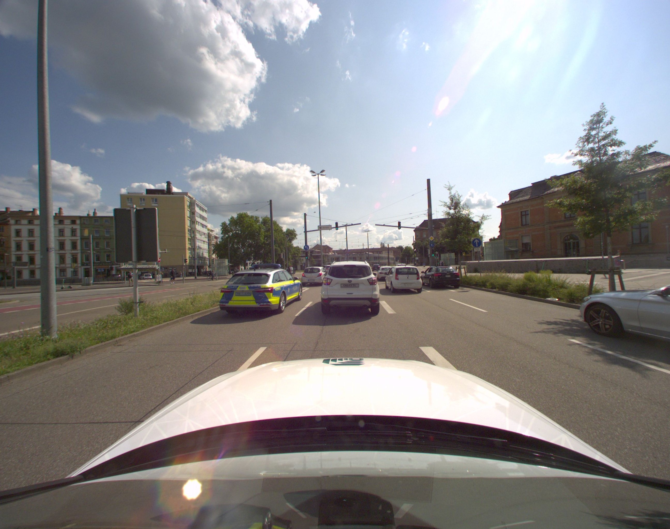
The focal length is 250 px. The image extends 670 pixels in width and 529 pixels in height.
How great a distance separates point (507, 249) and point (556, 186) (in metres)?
31.5

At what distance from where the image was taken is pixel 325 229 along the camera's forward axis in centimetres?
2736

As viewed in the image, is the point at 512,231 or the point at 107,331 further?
the point at 512,231

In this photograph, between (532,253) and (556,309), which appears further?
(532,253)

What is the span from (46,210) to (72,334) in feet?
8.45

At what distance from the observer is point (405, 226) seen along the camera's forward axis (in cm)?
2774

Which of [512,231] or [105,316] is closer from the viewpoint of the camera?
[105,316]

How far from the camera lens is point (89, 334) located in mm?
5552

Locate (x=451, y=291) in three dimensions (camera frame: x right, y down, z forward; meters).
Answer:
(6.10, 1.53, 13.73)

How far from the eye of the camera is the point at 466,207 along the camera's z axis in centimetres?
1845

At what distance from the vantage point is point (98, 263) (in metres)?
66.1

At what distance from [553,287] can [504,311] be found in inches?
178

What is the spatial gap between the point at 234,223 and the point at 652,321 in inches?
3322

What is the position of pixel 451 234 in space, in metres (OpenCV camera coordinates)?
(8.52, -2.12, 19.10)

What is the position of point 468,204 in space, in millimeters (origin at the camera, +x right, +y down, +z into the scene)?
(9453, -4207, 18384)

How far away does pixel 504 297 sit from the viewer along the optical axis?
1098 centimetres

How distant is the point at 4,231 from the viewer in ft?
204

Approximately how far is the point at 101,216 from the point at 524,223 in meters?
96.7

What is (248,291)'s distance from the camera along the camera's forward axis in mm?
7271

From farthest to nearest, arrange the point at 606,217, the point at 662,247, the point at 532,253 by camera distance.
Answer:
the point at 532,253 > the point at 662,247 > the point at 606,217

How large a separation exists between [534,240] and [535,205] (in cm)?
548

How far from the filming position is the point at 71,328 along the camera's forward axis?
528 centimetres

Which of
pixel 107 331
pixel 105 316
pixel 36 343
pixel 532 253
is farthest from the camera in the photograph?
pixel 532 253
